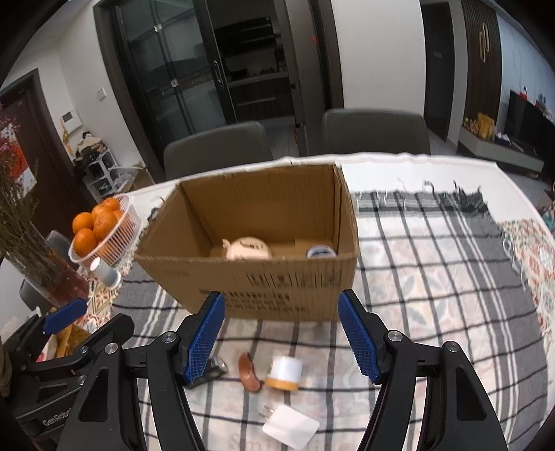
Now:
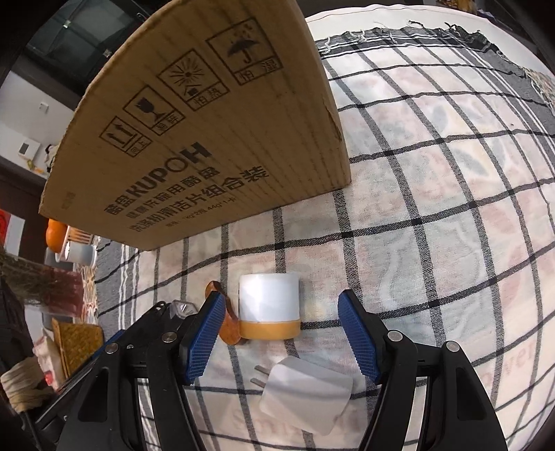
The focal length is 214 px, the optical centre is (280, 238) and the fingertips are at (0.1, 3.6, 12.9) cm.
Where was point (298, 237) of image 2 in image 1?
[305, 341]
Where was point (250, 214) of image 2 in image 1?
[280, 320]
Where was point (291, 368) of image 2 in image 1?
[289, 407]
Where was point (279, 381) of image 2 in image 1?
[280, 414]
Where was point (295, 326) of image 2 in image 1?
[294, 385]
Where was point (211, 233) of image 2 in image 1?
[248, 322]
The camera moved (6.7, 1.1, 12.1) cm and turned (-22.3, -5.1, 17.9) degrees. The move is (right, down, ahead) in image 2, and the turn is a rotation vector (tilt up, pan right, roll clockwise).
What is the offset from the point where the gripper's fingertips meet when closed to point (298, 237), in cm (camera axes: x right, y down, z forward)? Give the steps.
Match in image 1: (305, 341)
Lens distortion: too large to triangulate
Depth by eye: about 15.9 cm
Right of the camera = (x - centre x) * depth / focal length = (298 - 280) * 15.9 / 214 = 1.3 cm
Down from the camera = (y - centre y) * depth / focal length = (237 - 238) * 15.9 / 214 = -0.1 cm
Offset = (right, down, depth) - fingertips = (1.3, -0.1, 15.9) - (0.1, 3.6, 12.9) = (1.2, -3.7, 3.0) cm
Between the fingers? no
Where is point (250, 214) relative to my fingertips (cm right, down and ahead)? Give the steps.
Match in image 1: (280, 320)
Lens distortion: small
Corrected for the turn = (280, 320) rotated by (22.3, 5.1, -17.9) degrees = (310, 228)
Disparity in x = 310 - 250 = 60 px
Pixels from centre = 310 - 280 = 30 px
Depth = (focal length * move right - pixels from centre * move ahead) / disparity = (214 * 6.7 - 30 * 12.1) / 60 = (1433.8 - 363) / 60 = 1070.8 / 60 = 17.8 cm
Right of the camera = (x - centre x) * depth / focal length = (250 - 280) * 17.8 / 214 = -2.5 cm
Down from the camera = (y - centre y) * depth / focal length = (214 - 238) * 17.8 / 214 = -2.0 cm
Offset = (right, down, depth) - fingertips = (-2.5, -2.0, 17.8) - (0.1, 3.6, 12.9) = (-2.6, -5.6, 4.9) cm
Between the fingers? no
